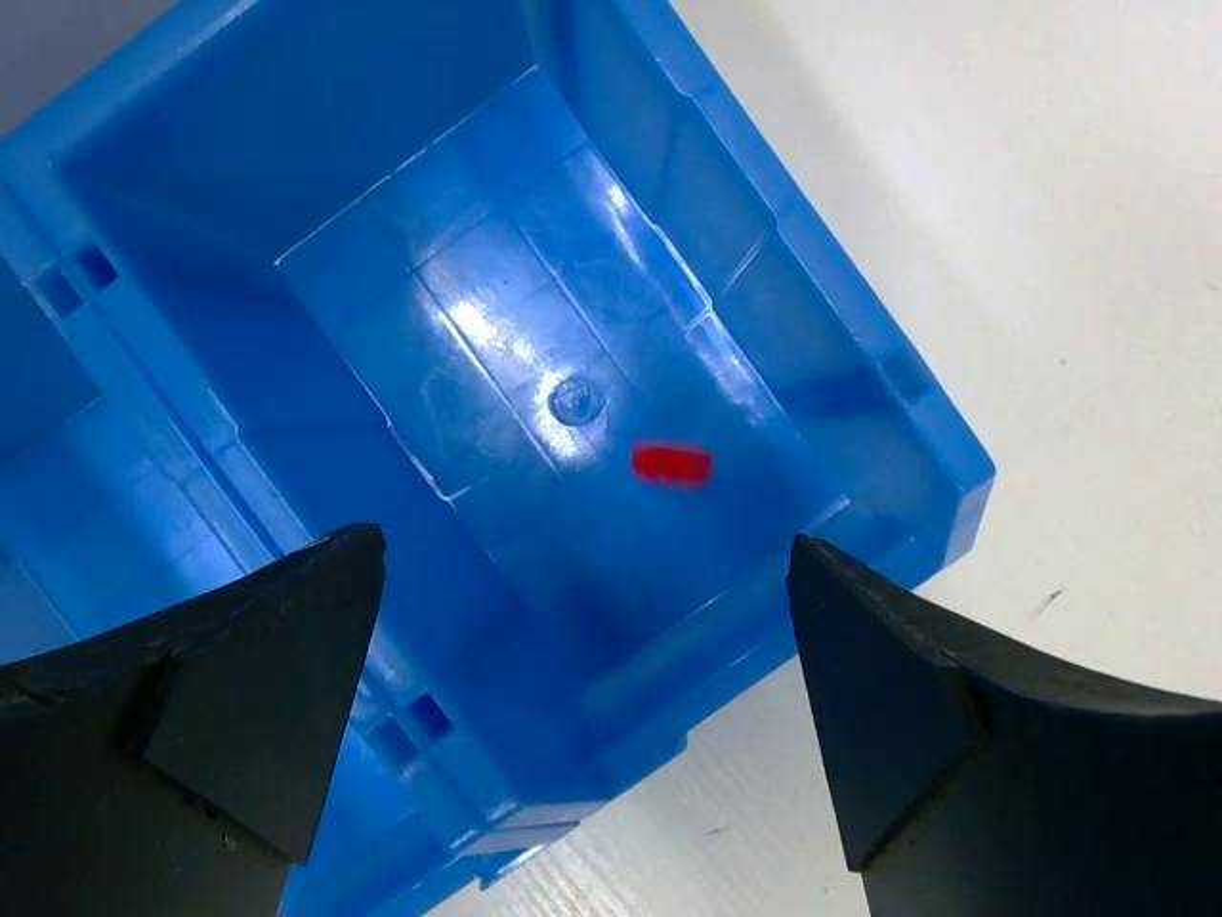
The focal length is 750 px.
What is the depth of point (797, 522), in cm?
28.8
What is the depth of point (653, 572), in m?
0.290
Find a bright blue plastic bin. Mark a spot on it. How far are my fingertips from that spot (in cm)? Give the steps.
Where the fingertips would meet: at (580, 549), depth ~ 14.9 cm
Bright blue plastic bin: at (388, 262), depth ~ 28.4 cm
Ahead = object depth - fingertip depth = 28.4 - 14.9 = 13.5 cm
Right of the fingertips ~ -7.8 cm
Down from the fingertips ~ -9.4 cm
Straight-line distance = sqrt(ahead**2 + right**2 + down**2) = sqrt(13.5**2 + (-7.8)**2 + (-9.4)**2) = 18.2 cm
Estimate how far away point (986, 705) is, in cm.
7.1
